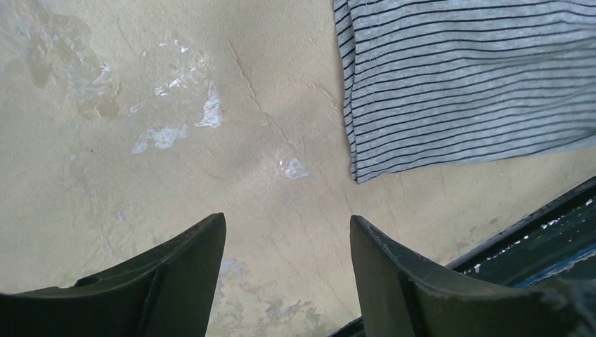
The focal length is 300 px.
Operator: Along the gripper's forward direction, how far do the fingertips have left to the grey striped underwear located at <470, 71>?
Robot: Something like 10.0 centimetres.
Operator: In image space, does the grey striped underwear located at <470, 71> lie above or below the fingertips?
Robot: The grey striped underwear located at <470, 71> appears above the fingertips in the picture.
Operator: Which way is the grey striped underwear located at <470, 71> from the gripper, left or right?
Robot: That's right.
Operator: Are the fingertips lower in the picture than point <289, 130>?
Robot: Yes.
